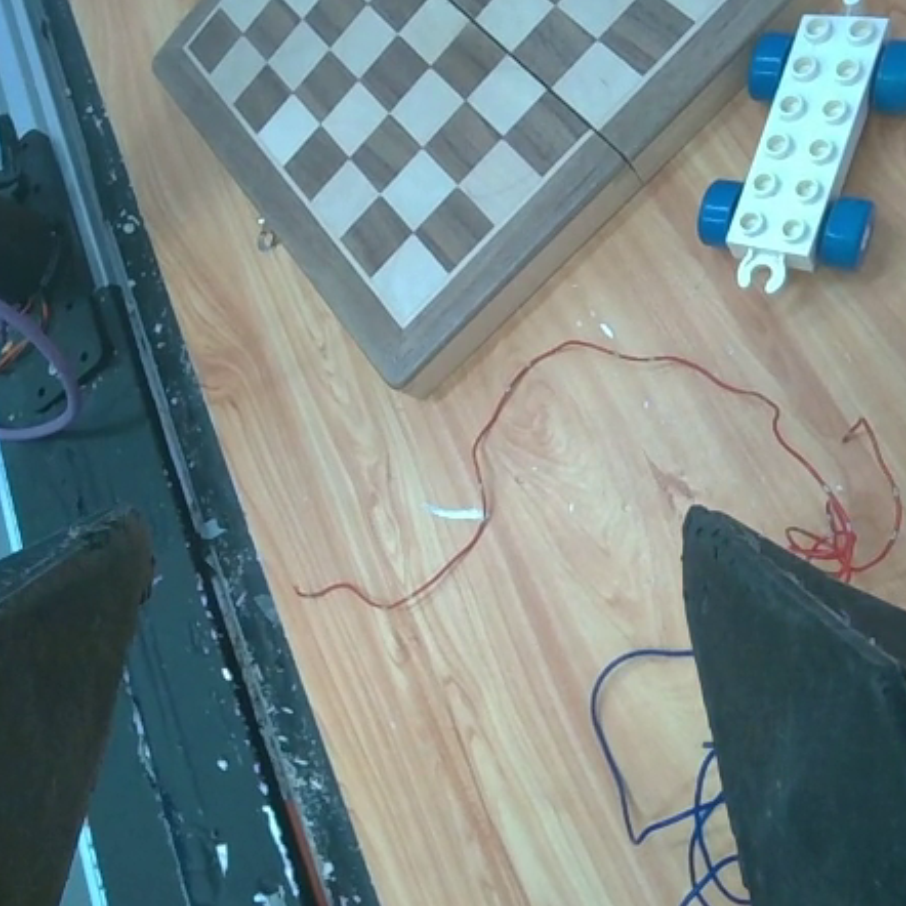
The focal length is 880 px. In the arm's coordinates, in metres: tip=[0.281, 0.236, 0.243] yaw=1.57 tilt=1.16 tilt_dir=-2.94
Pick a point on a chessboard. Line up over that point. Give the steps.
Chessboard: at (439, 91)
Going straight down, the gripper lands at: (682, 592)
Gap right in the image ~ -0.093 m
Gap up in the image ~ 0.238 m
Image right, in the arm's axes = (cos(yaw), sin(yaw)) = (cos(1.57), sin(1.57)) = (0.001, 1.000)
Image up, in the arm's axes = (-sin(yaw), cos(yaw)) = (-1.000, 0.001)
Move = gap right * image right + gap up * image up = -0.093 * (0.001, 1.000) + 0.238 * (-1.000, 0.001) = (-0.238, -0.093) m
New position = tip + move = (0.281, 0.236) + (-0.238, -0.093) = (0.043, 0.143) m
Length of the move = sqrt((-0.238)**2 + (-0.093)**2) = 0.256 m
Lined up before moving (within 0.02 m)? 0.256 >= 0.02, so no
